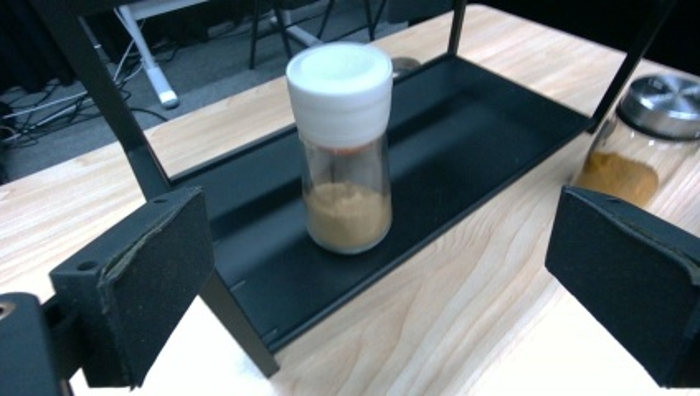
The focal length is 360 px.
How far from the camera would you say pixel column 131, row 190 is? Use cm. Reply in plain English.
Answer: Looking through the camera, pixel column 131, row 190 is about 30.8 centimeters away.
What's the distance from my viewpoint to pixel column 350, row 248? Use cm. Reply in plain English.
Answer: From the look of it, pixel column 350, row 248 is 23.6 centimeters from the camera.
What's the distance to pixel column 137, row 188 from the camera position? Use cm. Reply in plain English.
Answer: Pixel column 137, row 188 has a depth from the camera of 30.8 centimeters.
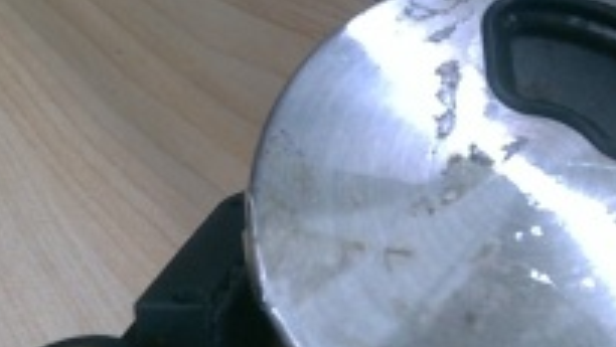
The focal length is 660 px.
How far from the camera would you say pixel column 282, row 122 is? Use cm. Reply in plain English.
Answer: Looking through the camera, pixel column 282, row 122 is about 7.9 centimeters away.
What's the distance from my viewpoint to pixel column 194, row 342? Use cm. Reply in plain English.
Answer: From the look of it, pixel column 194, row 342 is 7.3 centimeters from the camera.
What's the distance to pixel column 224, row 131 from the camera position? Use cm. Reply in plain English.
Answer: Pixel column 224, row 131 has a depth from the camera of 19.0 centimeters.
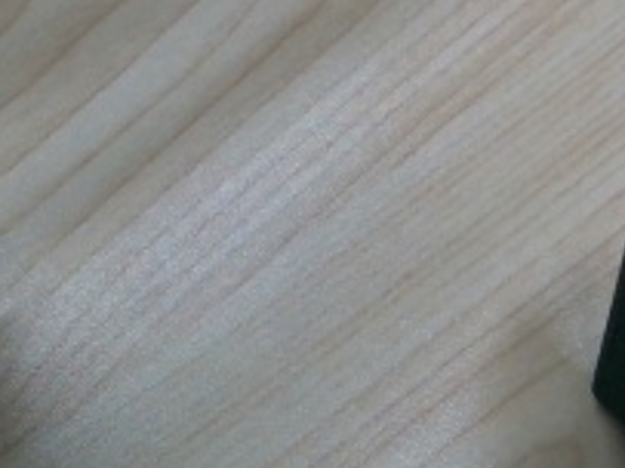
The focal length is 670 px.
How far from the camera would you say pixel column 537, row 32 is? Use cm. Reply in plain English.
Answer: Looking through the camera, pixel column 537, row 32 is about 12.9 centimeters away.
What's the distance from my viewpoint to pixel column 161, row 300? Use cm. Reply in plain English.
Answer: From the look of it, pixel column 161, row 300 is 9.6 centimeters from the camera.
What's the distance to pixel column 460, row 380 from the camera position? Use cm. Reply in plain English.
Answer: Pixel column 460, row 380 has a depth from the camera of 9.7 centimeters.
